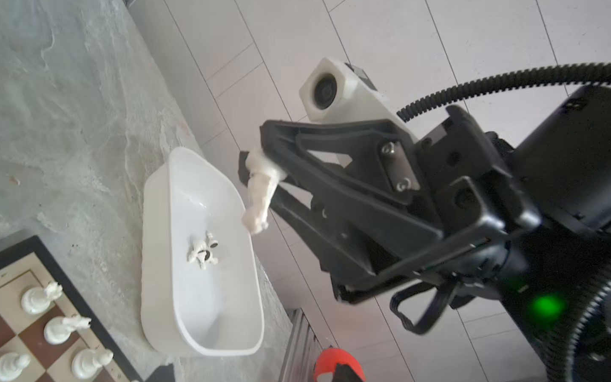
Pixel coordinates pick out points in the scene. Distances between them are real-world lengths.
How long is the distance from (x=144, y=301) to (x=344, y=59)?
487 millimetres

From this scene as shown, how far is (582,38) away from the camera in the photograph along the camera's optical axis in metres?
0.52

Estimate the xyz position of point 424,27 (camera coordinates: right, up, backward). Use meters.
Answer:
(0.183, 0.243, -0.528)

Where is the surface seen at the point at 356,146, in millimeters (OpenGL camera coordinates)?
(23, 19, -149)

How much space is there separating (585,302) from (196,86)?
24.21 inches

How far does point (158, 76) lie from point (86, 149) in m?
0.26

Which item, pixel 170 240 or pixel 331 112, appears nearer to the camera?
pixel 331 112

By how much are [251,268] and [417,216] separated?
314mm

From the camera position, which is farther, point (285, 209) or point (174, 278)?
point (174, 278)

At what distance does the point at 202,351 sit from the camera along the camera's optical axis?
24.5cm

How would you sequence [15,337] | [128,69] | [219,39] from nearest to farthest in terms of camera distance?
1. [15,337]
2. [128,69]
3. [219,39]

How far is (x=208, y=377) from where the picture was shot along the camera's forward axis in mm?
319

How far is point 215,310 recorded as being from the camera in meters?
0.38

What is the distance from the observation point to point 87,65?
0.34m

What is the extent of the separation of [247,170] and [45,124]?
11.13 inches

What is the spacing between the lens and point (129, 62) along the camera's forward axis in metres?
0.43

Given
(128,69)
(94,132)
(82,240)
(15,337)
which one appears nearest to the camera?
(15,337)

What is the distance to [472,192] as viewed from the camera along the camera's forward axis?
12.6 cm

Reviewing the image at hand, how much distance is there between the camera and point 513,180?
0.14m

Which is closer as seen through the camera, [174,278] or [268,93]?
[174,278]

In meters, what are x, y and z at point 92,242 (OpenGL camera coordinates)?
(-0.215, -0.048, -0.251)

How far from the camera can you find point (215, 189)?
1.460 feet

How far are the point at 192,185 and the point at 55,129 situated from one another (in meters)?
0.19
